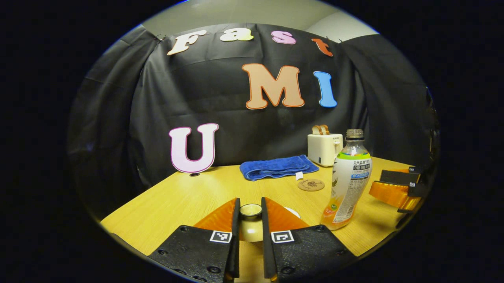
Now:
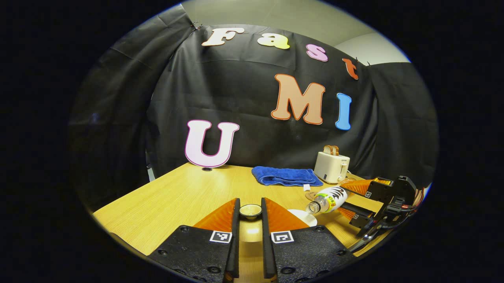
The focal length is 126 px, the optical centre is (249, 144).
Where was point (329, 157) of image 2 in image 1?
[319, 138]
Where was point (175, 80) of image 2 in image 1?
[148, 94]
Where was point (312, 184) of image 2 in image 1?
[306, 171]
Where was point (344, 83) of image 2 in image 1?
[318, 61]
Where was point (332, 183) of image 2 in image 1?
[328, 166]
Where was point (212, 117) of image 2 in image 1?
[190, 122]
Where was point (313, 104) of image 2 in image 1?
[289, 87]
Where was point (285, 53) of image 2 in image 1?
[250, 44]
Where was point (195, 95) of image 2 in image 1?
[170, 104]
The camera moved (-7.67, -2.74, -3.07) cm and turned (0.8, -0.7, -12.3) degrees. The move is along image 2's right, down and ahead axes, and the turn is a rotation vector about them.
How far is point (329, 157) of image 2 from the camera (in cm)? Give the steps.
Same point in image 1: (319, 138)
Lens distortion: too large to triangulate
Depth by eye ≈ 55.6 cm
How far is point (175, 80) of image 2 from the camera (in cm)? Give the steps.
Same point in image 1: (148, 94)
Lens distortion: too large to triangulate
Depth by eye ≈ 56.5 cm
